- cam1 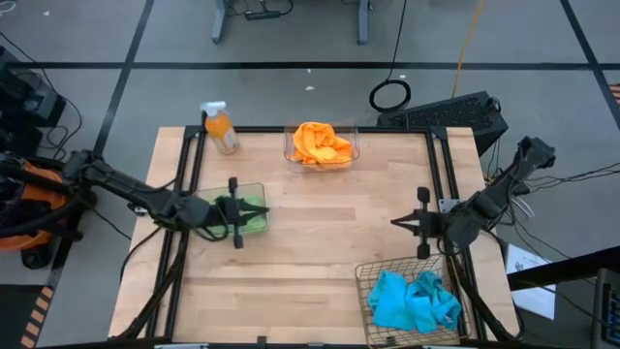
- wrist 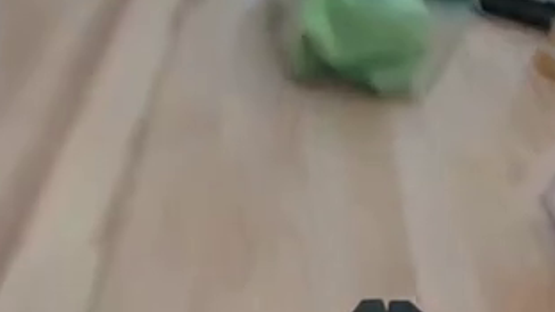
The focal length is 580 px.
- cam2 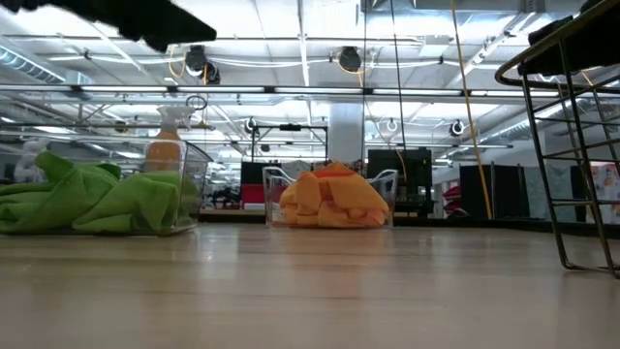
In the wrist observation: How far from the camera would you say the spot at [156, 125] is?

approx. 41.9 cm

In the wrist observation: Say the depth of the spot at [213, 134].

approx. 42.6 cm

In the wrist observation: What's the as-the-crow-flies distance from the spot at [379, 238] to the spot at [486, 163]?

approx. 15.4 cm

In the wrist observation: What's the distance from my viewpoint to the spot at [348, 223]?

approx. 38.6 cm

